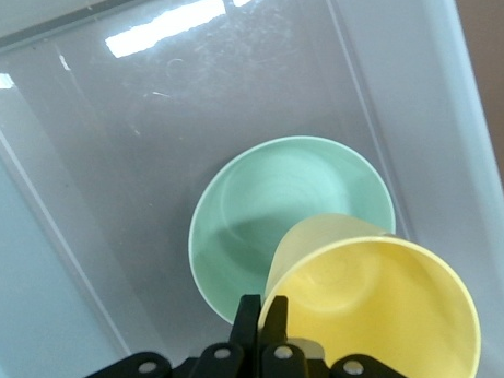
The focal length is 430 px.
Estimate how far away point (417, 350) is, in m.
0.180
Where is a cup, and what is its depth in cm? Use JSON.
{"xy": [288, 179], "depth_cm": 27.5}
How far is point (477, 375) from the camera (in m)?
0.275
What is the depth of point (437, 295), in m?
0.177
